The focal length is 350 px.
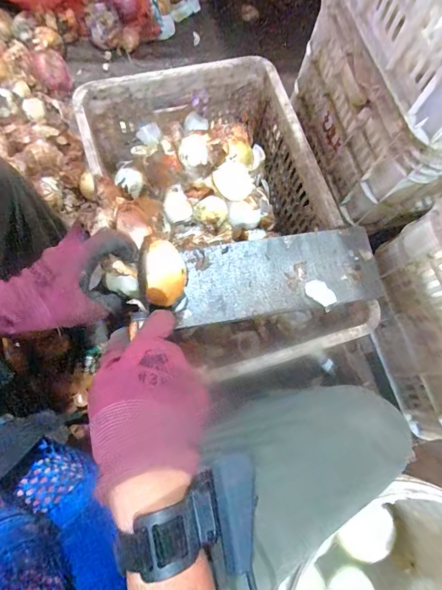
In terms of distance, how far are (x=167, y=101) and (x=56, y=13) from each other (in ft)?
1.668

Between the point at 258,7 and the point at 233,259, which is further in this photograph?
the point at 258,7

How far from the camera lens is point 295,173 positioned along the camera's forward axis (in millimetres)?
619

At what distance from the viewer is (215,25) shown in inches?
41.66

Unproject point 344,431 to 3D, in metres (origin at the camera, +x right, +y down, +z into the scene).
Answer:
(0.117, 0.129, 0.329)

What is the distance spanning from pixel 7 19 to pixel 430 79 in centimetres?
103.7

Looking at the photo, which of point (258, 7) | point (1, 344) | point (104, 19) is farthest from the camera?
point (258, 7)

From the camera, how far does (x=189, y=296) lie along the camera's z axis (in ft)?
1.547

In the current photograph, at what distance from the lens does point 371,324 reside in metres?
0.499

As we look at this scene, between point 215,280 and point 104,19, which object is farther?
point 104,19

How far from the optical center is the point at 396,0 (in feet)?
1.279

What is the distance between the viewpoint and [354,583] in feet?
1.836

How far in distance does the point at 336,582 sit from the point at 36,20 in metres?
1.371

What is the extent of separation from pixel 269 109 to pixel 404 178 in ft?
0.990

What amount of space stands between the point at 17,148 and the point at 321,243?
2.235 ft

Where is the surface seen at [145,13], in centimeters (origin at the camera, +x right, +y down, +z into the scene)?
(-20.5, -76.1, 94.4)

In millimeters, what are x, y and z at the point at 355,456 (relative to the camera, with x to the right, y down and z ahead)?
(123, 148, 320)

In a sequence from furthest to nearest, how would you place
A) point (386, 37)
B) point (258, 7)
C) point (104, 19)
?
point (258, 7) > point (104, 19) > point (386, 37)

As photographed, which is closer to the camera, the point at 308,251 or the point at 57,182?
the point at 308,251

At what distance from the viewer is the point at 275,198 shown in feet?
2.387

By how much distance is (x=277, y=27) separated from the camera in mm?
1102

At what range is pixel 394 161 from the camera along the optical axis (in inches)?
18.28

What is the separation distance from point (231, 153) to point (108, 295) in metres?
0.385
